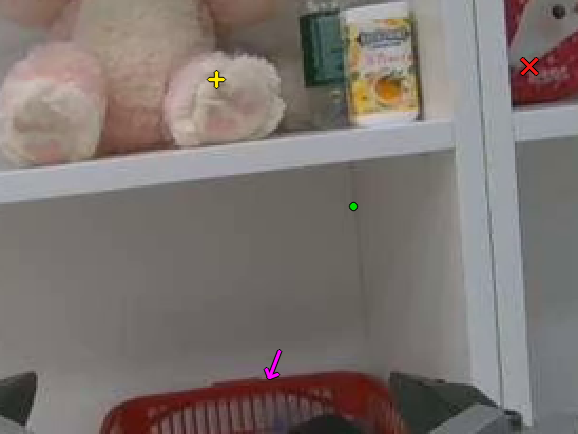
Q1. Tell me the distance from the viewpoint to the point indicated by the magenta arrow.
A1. 0.725 meters

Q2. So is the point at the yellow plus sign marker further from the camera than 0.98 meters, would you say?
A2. No

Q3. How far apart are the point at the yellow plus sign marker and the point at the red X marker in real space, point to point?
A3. 0.308 meters

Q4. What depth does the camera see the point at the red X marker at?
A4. 0.659 meters

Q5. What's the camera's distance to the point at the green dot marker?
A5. 0.723 meters

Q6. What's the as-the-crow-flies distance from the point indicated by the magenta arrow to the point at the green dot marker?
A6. 0.181 meters

